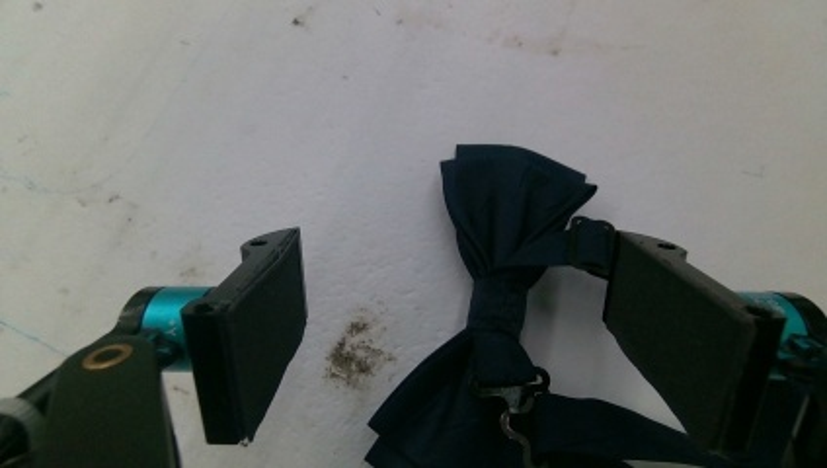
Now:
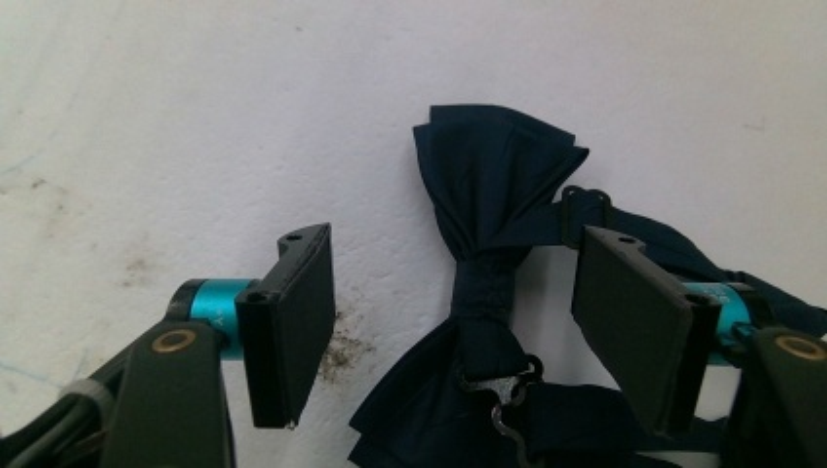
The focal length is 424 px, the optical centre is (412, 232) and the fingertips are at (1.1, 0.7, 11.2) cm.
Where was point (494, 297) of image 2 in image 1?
[506, 312]
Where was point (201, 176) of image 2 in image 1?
[252, 198]
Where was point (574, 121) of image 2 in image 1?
[585, 163]
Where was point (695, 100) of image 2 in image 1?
[697, 148]
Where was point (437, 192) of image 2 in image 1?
[459, 217]
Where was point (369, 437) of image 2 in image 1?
[385, 439]
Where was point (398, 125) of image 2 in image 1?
[427, 161]
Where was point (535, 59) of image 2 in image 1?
[551, 108]
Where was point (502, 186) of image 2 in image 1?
[516, 214]
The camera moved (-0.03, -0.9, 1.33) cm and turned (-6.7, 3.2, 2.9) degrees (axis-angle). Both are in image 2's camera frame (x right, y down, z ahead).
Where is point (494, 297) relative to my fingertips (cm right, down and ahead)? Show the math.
In image 1: (506, 312)
Lens distortion: small
Corrected for the turn = (506, 312) rotated by (6.7, -3.2, -2.9) degrees = (483, 257)
Disparity in y = 257 - 297 = -40 px
Pixels from centre = 257 - 232 = 25 px
Depth = (focal length * move down - pixels from centre * move ahead) / disparity = (424 * (-0.9) - 25 * 1.33) / (-40) = (-381.6 - 33.25) / (-40) = -414.85 / (-40) = 10.4 cm
Right of the camera = (x - centre x) * depth / focal length = (494 - 412) * 10.4 / 424 = 2.0 cm
Down from the camera = (y - centre y) * depth / focal length = (297 - 232) * 10.4 / 424 = 1.6 cm
From the fingertips = (right, down, depth) - fingertips = (2.0, 1.6, 10.4) - (1.1, 0.7, 11.2) = (0.9, 0.9, -0.8) cm
If I closed now, would that point be between the fingertips? yes
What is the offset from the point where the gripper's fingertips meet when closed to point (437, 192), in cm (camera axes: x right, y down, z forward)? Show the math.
In image 1: (459, 217)
Lens distortion: small
Corrected for the turn = (459, 217) rotated by (6.7, -3.2, -2.9) degrees = (433, 165)
Disparity in y = 165 - 192 = -27 px
Pixels from centre = 165 - 232 = -67 px
Depth = (focal length * move down - pixels from centre * move ahead) / disparity = (424 * (-0.9) - (-67) * 1.33) / (-27) = (-381.6 - (-89.11)) / (-27) = -292.49 / (-27) = 10.8 cm
Right of the camera = (x - centre x) * depth / focal length = (437 - 412) * 10.8 / 424 = 0.6 cm
Down from the camera = (y - centre y) * depth / focal length = (192 - 232) * 10.8 / 424 = -1.0 cm
From the fingertips = (right, down, depth) - fingertips = (0.6, -1.0, 10.8) - (1.1, 0.7, 11.2) = (-0.5, -1.7, -0.4) cm
If I closed now, would that point be between the fingertips? maybe
